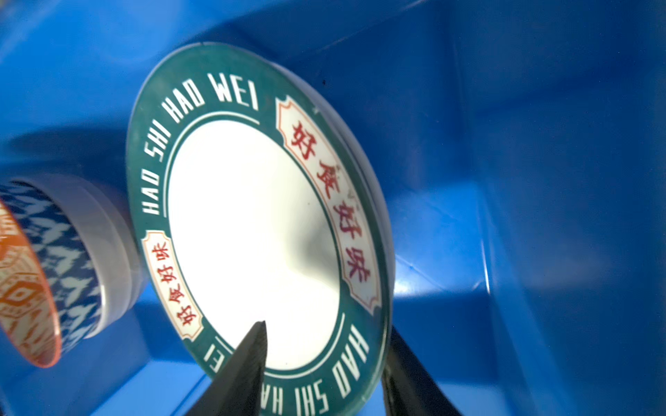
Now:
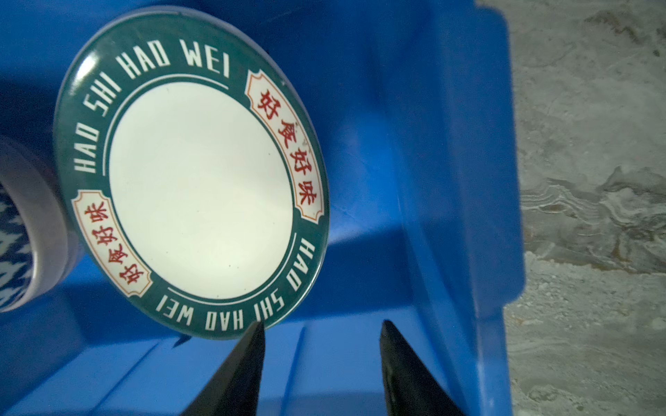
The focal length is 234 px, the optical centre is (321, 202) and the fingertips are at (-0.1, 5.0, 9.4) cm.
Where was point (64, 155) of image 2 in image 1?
[134, 199]
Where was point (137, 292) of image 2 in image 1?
[190, 336]
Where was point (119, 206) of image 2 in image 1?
[177, 248]
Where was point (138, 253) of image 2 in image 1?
[193, 295]
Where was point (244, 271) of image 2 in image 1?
[286, 344]
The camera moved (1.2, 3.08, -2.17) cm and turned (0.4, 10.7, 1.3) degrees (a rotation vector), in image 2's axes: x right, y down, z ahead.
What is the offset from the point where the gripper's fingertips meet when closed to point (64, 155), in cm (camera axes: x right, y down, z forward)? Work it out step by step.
Same point in image 1: (134, 199)
Lens distortion: small
Without the rotation = (134, 199) rotated by (-0.4, -10.7, -1.3) degrees = (49, 206)
Parallax in y = 206 - 155 = 51 px
Pixels from centre = 206 - 202 = 4 px
Depth = (focal length · move down - pixels from centre · move ahead) / parallax = (234 · 3.08 - 4 · (-2.17)) / 51 = (720.72 - (-8.68)) / 51 = 729.4 / 51 = 14.3 cm
Right of the camera ≈ -15.8 cm
Down from the camera ≈ -2.7 cm
From the fingertips = (right, down, depth) - fingertips = (-15.8, -2.7, 14.3) - (-0.1, 5.0, 9.4) = (-15.7, -7.7, 4.9) cm
Would the fingertips close on that exact spot? no
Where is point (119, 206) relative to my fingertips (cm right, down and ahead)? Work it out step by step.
Same point in image 1: (177, 248)
Lens distortion: small
Without the rotation = (177, 248) rotated by (-0.4, -10.7, -1.3) degrees = (109, 261)
Parallax in y = 261 - 206 = 55 px
Pixels from centre = 261 - 202 = 59 px
Depth = (focal length · move down - pixels from centre · move ahead) / parallax = (234 · 3.08 - 59 · (-2.17)) / 55 = (720.72 - (-128.03)) / 55 = 848.75 / 55 = 15.4 cm
Right of the camera = (x - centre x) · depth / focal length = (119 - 321) · 15.4 / 234 = -13.3 cm
Down from the camera = (y - centre y) · depth / focal length = (206 - 202) · 15.4 / 234 = 0.3 cm
From the fingertips = (right, down, depth) - fingertips = (-13.3, 0.3, 15.4) - (-0.1, 5.0, 9.4) = (-13.2, -4.7, 6.0) cm
Would the fingertips close on that exact spot? no
